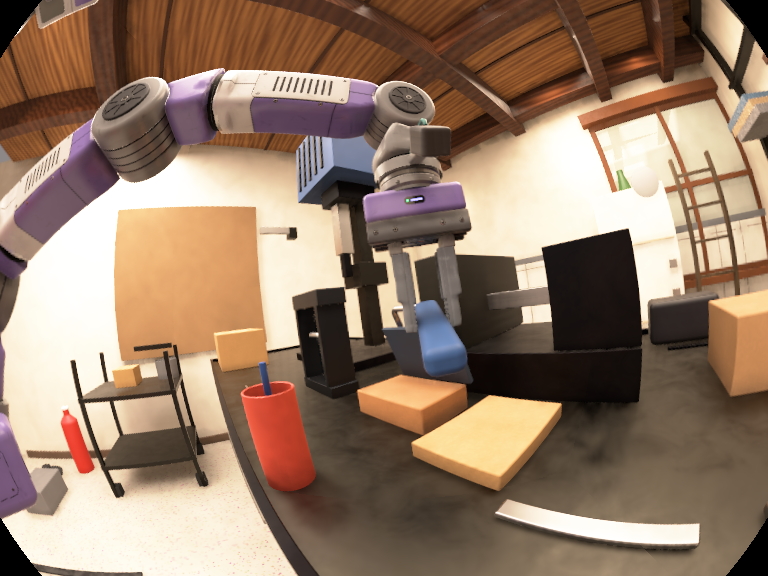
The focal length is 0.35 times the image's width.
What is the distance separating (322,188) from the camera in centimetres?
113.7

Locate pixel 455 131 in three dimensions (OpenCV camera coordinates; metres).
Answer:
(0.839, -1.837, 2.722)

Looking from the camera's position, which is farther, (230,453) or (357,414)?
(230,453)

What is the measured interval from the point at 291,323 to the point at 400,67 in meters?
2.56

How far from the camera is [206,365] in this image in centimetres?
199.0

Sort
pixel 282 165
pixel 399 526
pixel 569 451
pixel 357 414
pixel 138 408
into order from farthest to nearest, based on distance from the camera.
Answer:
pixel 282 165 → pixel 138 408 → pixel 357 414 → pixel 569 451 → pixel 399 526

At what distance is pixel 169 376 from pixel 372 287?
1355 millimetres

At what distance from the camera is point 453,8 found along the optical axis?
3.532 feet

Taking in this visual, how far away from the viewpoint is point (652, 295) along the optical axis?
3.933 feet

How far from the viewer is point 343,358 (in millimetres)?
649

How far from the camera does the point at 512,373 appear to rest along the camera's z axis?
44.6cm

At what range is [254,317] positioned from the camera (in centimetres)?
231.5

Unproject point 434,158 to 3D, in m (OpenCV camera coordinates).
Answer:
(0.049, -0.126, 0.238)

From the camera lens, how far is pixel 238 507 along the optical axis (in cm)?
102.3

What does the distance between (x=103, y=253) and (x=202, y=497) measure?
2.15 metres

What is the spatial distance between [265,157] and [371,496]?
10.358 ft

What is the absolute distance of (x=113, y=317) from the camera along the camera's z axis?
147.7 centimetres

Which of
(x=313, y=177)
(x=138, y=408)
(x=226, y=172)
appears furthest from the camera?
(x=226, y=172)

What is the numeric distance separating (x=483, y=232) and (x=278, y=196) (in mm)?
2343

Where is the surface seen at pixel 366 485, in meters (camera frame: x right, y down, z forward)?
(-0.021, 0.236, 0.262)

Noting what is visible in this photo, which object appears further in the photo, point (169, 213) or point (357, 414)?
point (169, 213)

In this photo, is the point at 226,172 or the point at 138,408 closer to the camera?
the point at 138,408

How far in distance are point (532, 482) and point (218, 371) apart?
1246 millimetres
